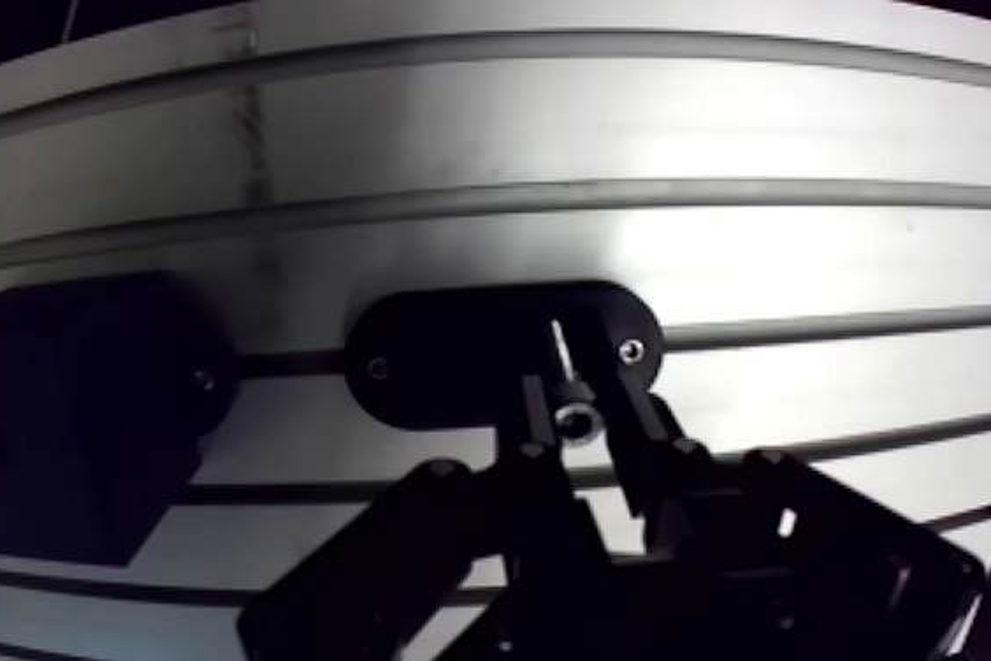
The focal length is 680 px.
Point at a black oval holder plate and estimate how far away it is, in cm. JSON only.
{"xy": [445, 345], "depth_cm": 21.4}
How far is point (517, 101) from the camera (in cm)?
20.3
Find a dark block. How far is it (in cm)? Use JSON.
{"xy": [69, 377], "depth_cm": 15.5}
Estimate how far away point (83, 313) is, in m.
0.167
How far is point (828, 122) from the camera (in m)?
0.202
